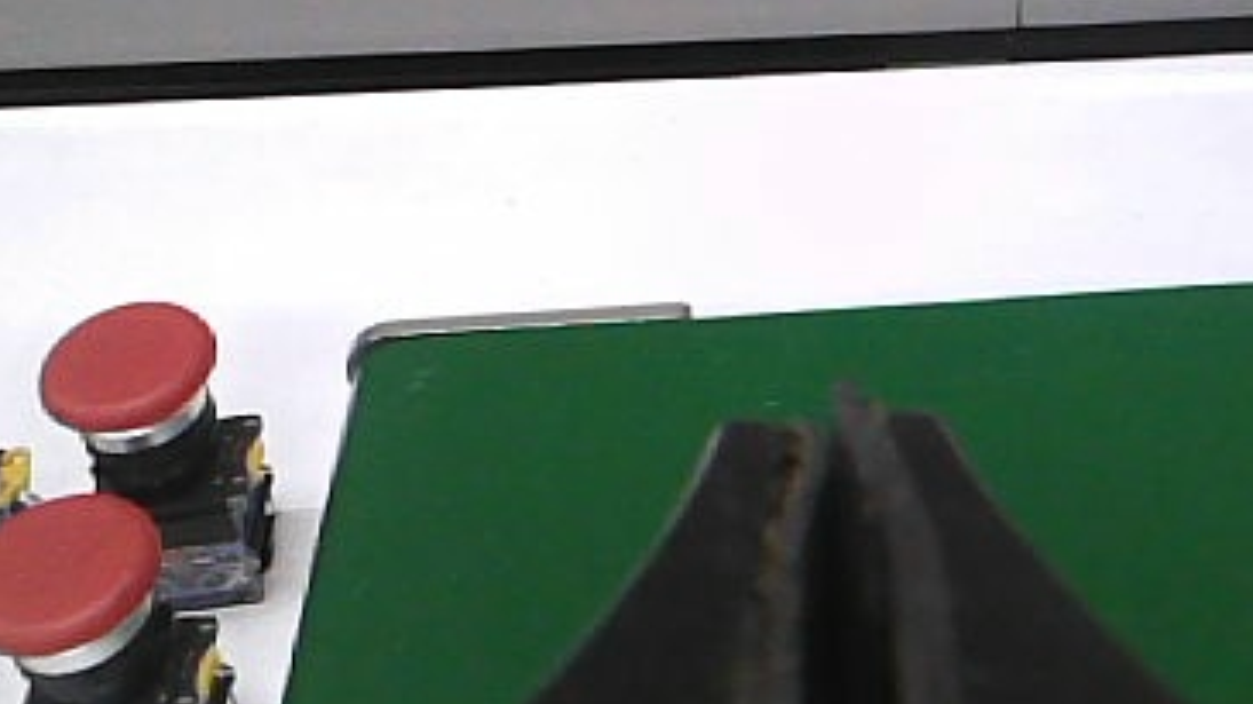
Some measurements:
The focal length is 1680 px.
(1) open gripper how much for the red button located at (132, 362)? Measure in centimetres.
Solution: 3.7 cm
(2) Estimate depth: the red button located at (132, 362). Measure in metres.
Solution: 0.381 m
